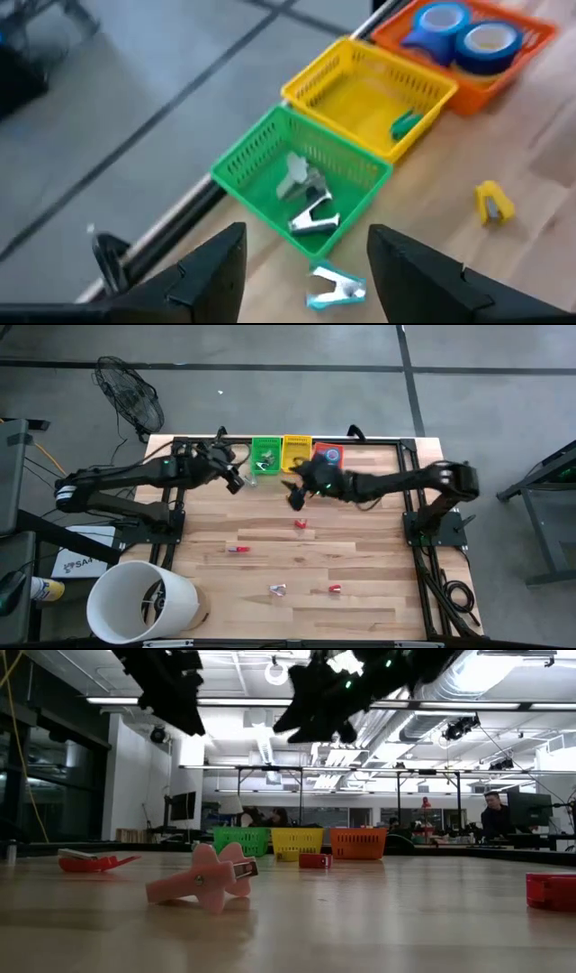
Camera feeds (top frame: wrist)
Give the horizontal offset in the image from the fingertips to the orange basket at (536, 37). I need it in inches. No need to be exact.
Right: 10 inches
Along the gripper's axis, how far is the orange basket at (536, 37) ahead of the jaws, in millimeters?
Roughly 279 millimeters
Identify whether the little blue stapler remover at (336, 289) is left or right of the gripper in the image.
Right
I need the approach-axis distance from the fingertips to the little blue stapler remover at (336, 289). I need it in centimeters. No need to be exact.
Roughly 16 centimeters
